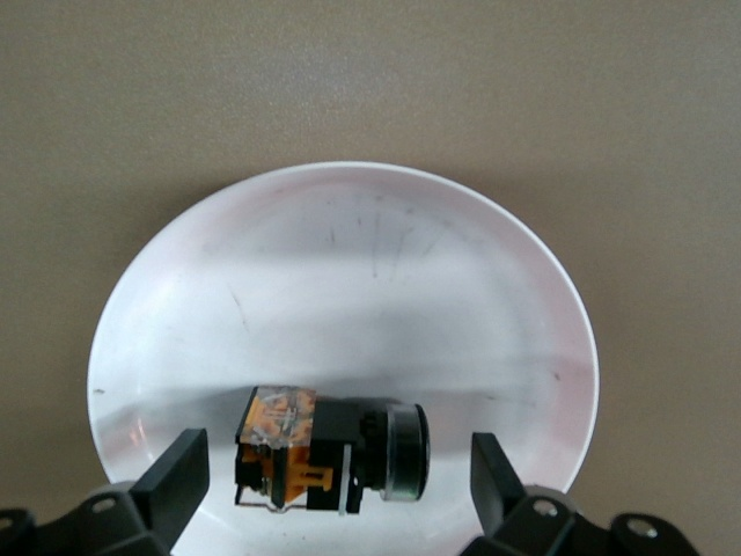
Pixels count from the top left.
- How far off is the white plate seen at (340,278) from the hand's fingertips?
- approx 6.0 cm
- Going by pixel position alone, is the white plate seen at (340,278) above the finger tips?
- yes
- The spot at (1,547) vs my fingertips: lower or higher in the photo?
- lower
